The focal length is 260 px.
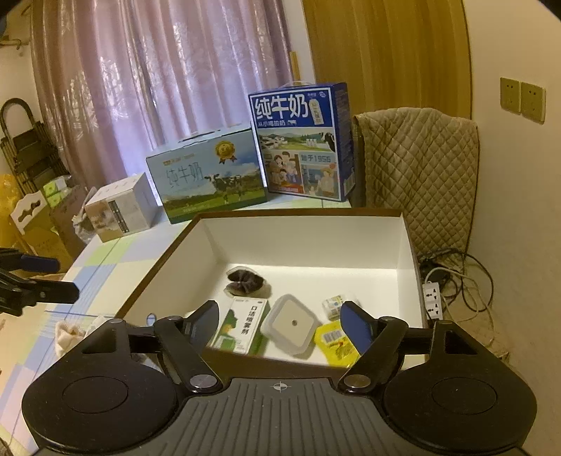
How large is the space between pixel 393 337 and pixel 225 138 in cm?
57.9

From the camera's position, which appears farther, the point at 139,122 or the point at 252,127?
the point at 139,122

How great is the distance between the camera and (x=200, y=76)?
1.231 metres

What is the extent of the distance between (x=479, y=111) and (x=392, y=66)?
31.2cm

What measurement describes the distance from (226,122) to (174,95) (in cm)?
36.7

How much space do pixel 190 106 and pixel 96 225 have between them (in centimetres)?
101.8

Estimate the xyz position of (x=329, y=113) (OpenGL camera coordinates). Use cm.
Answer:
(10.4, 26.9, -49.5)

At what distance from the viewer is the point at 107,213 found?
622 millimetres

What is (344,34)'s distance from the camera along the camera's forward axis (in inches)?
19.55

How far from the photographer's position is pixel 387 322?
0.289ft

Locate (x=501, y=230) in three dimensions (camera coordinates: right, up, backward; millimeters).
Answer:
(654, 37, -567)

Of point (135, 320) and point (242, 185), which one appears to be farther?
point (242, 185)

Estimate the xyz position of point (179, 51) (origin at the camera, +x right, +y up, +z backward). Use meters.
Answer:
(-0.567, 1.083, -1.118)

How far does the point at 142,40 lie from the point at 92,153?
85.3 centimetres

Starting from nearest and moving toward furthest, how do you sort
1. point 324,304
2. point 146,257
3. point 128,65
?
point 324,304, point 146,257, point 128,65

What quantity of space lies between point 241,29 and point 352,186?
1.157 metres

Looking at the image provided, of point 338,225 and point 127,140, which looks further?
point 127,140

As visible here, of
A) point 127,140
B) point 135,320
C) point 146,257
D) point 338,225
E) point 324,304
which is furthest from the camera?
point 127,140

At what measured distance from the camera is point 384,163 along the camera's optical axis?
2.118 feet

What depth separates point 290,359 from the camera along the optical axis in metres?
0.318

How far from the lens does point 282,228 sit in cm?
41.5

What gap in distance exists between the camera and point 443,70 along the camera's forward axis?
522 millimetres

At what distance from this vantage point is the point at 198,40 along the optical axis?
43.01 inches
